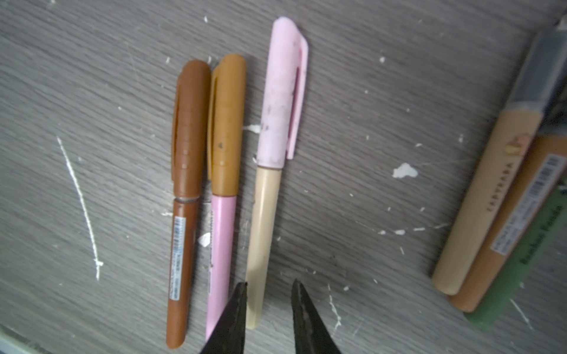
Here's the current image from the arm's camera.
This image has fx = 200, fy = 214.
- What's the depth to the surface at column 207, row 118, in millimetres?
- About 92mm
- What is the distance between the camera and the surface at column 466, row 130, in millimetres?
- About 90mm
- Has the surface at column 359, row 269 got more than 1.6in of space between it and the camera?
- Yes
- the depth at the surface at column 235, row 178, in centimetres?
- About 9.3cm
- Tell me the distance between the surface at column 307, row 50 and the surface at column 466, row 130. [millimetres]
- About 80mm
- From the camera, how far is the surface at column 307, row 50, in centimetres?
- About 8.8cm
